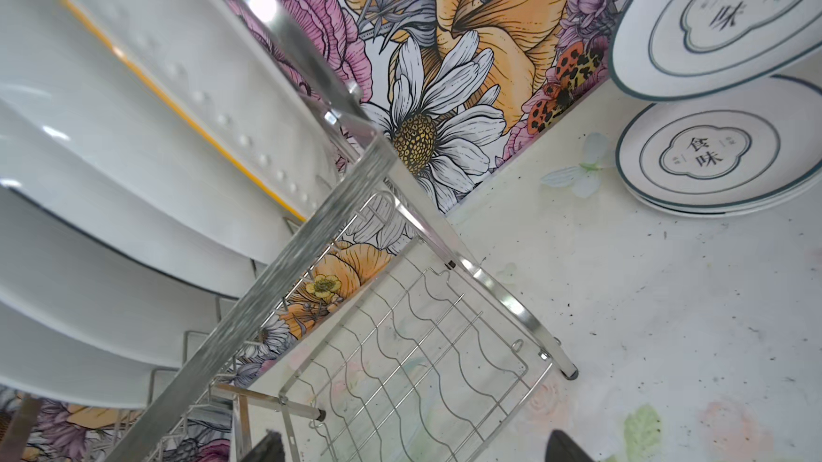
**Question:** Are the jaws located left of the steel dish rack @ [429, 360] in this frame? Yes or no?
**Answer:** Yes.

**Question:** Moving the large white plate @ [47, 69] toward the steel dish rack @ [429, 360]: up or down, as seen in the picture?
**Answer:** down

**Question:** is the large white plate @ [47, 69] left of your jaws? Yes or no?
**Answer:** Yes.

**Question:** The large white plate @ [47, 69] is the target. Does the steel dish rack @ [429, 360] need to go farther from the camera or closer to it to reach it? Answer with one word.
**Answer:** closer

